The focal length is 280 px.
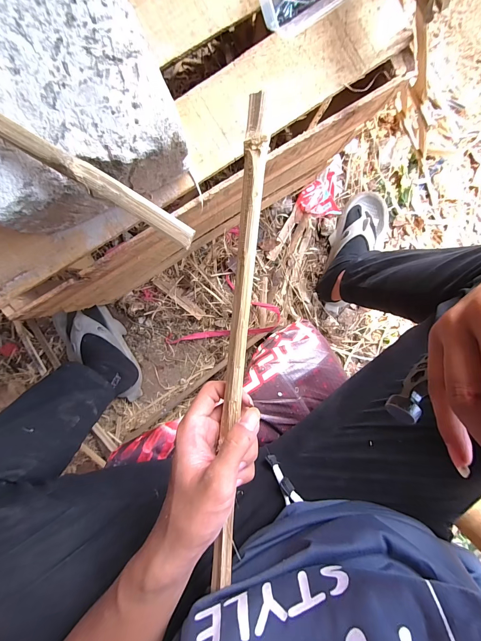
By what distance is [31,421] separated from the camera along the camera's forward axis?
15.54 inches

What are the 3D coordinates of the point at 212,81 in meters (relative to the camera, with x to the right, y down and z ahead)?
(-0.033, -0.277, 0.322)

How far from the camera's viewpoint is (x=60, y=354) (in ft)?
2.189

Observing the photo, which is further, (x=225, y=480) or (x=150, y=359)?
(x=150, y=359)

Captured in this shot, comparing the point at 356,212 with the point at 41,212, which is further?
the point at 356,212

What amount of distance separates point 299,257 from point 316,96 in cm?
39.1

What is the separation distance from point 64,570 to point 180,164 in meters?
0.415

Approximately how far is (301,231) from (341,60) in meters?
0.376

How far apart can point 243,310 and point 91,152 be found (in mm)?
187

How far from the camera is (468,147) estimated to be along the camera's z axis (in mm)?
685

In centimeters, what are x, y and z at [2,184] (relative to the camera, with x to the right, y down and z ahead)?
(-20.1, -11.5, 23.5)

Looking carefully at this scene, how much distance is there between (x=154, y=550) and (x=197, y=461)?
0.231 feet

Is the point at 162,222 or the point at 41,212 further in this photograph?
the point at 41,212

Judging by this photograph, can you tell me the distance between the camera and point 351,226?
64.1cm

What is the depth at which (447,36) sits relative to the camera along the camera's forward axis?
657 millimetres

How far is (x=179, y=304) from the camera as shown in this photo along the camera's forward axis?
2.171ft

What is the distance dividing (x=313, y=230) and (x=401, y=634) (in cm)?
67.3

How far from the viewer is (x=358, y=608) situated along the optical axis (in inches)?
7.62

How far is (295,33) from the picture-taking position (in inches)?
12.51

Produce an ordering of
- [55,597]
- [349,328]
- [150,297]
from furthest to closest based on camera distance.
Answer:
[349,328]
[150,297]
[55,597]

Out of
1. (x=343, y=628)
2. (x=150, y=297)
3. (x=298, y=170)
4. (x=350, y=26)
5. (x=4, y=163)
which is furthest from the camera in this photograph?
(x=150, y=297)

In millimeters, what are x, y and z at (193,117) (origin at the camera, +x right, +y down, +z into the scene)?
(-55, -237, 324)

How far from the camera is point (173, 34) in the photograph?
1.006ft
